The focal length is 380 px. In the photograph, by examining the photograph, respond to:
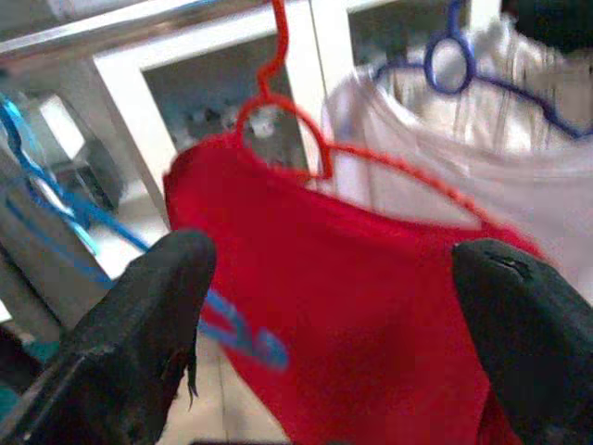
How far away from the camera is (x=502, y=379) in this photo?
78mm

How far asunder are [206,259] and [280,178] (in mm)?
183

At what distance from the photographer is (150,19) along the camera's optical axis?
18.9cm

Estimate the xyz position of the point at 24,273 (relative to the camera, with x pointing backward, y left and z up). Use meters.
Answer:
(-0.945, 0.699, -0.128)

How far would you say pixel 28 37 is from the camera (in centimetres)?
18.1

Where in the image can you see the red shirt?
(370, 305)

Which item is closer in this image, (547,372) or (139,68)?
(547,372)

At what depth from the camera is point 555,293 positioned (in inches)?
2.69

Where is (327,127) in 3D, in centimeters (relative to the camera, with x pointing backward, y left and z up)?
(-40.6, -2.9, 10.2)

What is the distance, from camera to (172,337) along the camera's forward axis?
74 millimetres

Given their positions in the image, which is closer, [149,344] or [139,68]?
[149,344]

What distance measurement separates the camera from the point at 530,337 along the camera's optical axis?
6.9cm

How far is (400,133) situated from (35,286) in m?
1.042

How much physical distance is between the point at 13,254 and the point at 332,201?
98.4 centimetres

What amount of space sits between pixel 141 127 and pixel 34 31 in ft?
1.657

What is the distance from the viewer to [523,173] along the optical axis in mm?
242

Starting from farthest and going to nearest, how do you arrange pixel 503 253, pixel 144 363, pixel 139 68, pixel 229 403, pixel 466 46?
pixel 229 403 > pixel 139 68 > pixel 466 46 > pixel 503 253 > pixel 144 363

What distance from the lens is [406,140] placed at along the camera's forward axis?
311mm
